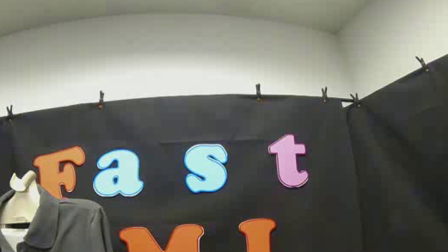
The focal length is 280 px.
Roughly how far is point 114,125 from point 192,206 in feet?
1.953

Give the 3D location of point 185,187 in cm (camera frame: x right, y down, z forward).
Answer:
(-18.0, 31.8, 123.2)

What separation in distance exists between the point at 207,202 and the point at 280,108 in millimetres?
709

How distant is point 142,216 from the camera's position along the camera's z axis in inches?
44.41

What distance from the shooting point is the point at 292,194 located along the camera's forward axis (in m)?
1.316

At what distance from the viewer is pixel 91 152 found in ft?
3.967

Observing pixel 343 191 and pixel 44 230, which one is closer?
pixel 44 230

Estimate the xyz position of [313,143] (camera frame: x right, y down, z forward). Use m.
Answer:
(0.486, 0.095, 1.463)

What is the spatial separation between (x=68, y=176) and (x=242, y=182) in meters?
0.842

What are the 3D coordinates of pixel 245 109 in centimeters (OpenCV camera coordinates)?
(11.2, -10.2, 148.2)

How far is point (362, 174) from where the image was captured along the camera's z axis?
54.62 inches

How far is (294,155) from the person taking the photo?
1.404 metres

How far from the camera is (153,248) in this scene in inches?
42.22

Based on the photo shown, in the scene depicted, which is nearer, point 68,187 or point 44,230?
point 44,230

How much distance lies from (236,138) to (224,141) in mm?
70

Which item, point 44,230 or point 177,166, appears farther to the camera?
point 177,166

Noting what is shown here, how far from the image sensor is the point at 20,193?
20.04 inches

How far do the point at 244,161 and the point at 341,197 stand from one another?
573 mm

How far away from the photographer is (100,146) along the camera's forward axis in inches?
48.48

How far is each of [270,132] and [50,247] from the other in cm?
119.8

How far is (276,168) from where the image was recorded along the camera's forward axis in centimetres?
136.0
